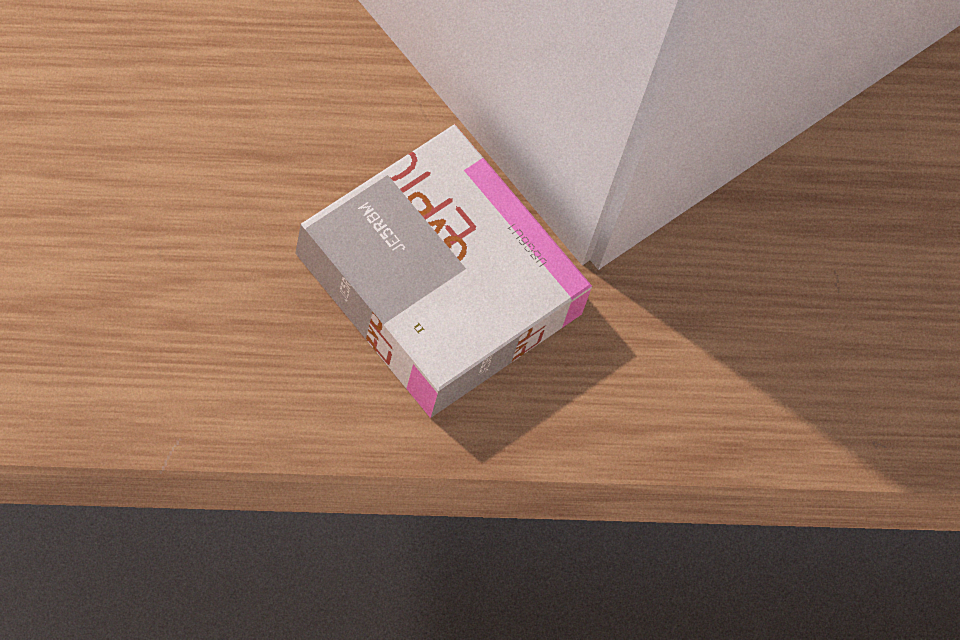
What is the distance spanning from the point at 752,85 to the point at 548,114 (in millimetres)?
66

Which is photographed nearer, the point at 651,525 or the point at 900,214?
the point at 900,214

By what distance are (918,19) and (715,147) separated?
94mm

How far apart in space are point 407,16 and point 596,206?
3.90 inches

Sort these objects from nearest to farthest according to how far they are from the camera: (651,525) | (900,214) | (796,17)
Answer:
(796,17) → (900,214) → (651,525)

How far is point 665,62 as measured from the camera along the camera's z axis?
3.391 ft

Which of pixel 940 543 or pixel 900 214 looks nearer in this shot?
pixel 900 214

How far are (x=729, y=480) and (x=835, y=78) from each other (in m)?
0.143

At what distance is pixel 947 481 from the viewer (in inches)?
44.95

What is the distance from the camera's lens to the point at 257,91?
3.837 feet

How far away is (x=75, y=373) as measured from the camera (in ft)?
3.666

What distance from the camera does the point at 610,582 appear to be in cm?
195.8

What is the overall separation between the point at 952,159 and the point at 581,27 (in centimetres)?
19.2

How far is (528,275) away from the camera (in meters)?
1.127

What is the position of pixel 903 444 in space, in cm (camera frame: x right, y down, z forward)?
(14.1, 4.1, 114.5)

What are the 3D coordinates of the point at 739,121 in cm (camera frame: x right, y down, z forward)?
(8.5, -6.5, 112.7)

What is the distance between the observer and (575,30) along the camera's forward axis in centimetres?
106.3

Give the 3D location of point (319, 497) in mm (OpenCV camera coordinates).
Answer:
(-52, 58, 1126)

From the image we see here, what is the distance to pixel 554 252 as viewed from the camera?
3.713ft

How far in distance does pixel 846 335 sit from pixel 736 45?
0.472 feet

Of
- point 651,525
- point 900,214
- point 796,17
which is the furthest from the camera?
point 651,525

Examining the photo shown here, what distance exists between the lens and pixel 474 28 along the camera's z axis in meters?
1.124

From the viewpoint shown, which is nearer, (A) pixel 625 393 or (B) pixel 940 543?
(A) pixel 625 393
